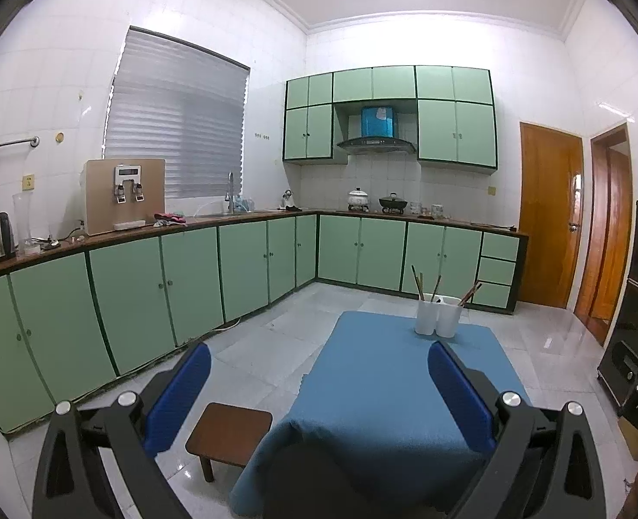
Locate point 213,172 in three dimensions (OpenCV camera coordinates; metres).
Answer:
(-0.934, -0.782, 2.149)

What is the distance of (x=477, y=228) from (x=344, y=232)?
4.327 feet

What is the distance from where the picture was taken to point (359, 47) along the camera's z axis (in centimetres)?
263.3

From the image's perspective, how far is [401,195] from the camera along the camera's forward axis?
2857 mm

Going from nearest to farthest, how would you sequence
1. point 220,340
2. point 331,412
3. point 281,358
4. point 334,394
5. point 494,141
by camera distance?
point 331,412 → point 334,394 → point 281,358 → point 220,340 → point 494,141

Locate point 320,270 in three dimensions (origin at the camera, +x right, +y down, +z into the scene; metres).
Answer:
(0.012, 0.116, 2.927)

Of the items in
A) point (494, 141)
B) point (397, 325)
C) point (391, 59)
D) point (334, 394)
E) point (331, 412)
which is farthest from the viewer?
point (391, 59)

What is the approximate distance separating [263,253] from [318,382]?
1577 millimetres

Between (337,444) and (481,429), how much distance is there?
0.479m

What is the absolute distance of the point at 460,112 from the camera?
6.512 ft

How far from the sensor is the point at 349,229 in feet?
8.775

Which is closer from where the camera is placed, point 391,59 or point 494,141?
point 494,141

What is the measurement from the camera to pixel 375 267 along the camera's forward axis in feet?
8.601

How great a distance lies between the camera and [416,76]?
2081 millimetres

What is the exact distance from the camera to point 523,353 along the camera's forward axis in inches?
55.59

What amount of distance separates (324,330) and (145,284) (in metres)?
1.242

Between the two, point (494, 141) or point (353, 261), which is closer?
point (494, 141)

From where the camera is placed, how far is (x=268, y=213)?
227.3 cm

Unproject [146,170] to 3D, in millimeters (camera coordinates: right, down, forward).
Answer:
(-1029, -542, 1291)

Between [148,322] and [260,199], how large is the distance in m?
1.847

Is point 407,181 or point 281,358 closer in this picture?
point 281,358

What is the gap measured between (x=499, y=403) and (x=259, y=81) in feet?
10.336

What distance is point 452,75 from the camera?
190.7 cm
